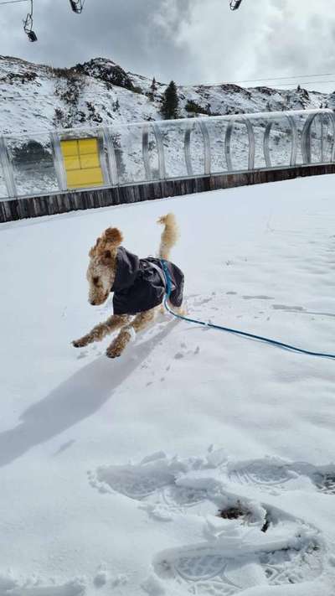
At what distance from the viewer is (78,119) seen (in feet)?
144

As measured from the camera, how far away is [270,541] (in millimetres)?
1347

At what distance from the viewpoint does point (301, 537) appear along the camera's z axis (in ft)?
4.43

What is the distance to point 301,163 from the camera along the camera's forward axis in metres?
15.3

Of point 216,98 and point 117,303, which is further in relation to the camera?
point 216,98

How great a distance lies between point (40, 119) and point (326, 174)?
33369 millimetres

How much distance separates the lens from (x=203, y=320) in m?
3.50

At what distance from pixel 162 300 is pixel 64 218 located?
340 inches

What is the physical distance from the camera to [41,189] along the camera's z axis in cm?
1262

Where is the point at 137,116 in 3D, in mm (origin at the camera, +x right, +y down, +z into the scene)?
(-3798, -23107, 48812)

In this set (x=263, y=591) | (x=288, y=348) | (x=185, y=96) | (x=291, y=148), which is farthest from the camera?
(x=185, y=96)

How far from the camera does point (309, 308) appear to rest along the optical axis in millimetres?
3391

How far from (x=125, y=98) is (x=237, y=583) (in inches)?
2213

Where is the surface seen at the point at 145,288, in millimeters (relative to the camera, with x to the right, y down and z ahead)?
(-171, -71, 2943)

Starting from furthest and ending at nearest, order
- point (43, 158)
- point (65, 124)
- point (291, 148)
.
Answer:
point (65, 124), point (291, 148), point (43, 158)

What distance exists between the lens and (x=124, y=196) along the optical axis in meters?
13.2

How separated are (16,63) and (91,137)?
1829 inches

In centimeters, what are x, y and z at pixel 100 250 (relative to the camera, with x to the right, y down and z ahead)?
(-51, -36, 289)

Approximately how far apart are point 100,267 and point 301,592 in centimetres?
223

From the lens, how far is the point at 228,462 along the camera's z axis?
1752 millimetres

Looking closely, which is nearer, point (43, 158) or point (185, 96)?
point (43, 158)

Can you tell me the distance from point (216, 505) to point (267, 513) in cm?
20
